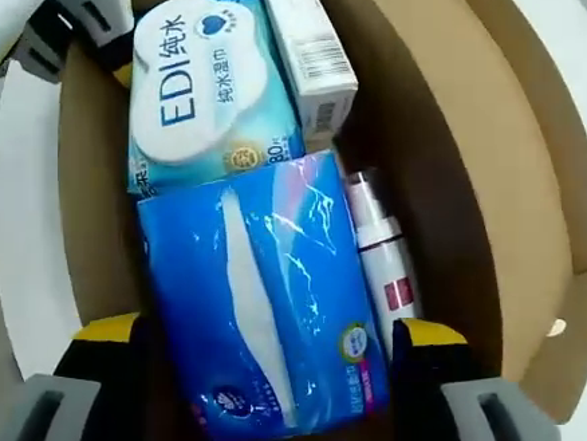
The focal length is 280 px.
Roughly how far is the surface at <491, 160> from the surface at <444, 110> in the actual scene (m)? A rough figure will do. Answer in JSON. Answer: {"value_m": 0.03}
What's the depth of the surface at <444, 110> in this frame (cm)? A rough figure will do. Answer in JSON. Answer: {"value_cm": 9}
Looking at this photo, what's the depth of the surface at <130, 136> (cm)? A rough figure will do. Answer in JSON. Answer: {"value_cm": 12}
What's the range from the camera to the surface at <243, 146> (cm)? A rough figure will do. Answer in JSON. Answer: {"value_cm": 13}
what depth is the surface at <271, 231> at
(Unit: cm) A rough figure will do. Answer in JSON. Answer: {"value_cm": 12}
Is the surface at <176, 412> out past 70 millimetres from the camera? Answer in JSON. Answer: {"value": true}
